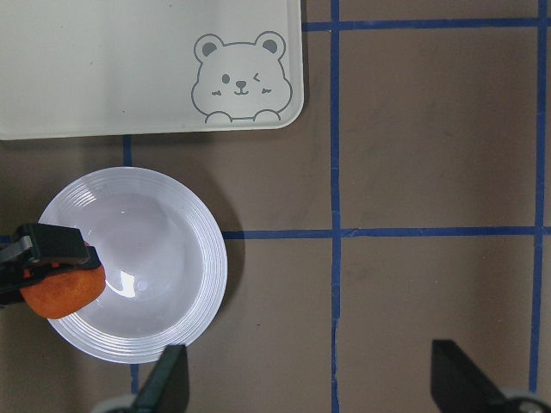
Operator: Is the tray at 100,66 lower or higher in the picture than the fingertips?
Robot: In the picture, the tray at 100,66 appears higher than the fingertips.
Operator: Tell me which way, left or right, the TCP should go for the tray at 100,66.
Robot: My answer: left.
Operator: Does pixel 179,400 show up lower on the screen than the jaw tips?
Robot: Yes.
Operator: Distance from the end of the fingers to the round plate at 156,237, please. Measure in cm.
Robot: approx 34 cm
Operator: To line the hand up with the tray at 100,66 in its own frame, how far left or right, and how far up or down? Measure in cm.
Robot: It's 22 cm to the left and 19 cm up.
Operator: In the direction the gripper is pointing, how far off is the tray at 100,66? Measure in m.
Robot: 0.31 m from the fingertips.
